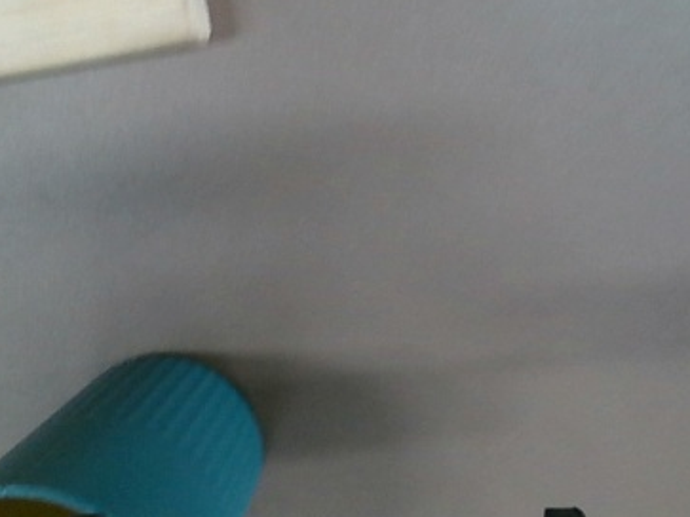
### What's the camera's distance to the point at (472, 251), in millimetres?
About 247 millimetres.

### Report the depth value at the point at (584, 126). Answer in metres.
About 0.231 metres.

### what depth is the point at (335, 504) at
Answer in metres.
About 0.280 metres.

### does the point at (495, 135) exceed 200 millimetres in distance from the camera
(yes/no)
Yes.

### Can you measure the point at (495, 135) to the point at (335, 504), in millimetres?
About 150 millimetres.

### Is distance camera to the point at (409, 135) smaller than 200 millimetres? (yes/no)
No.

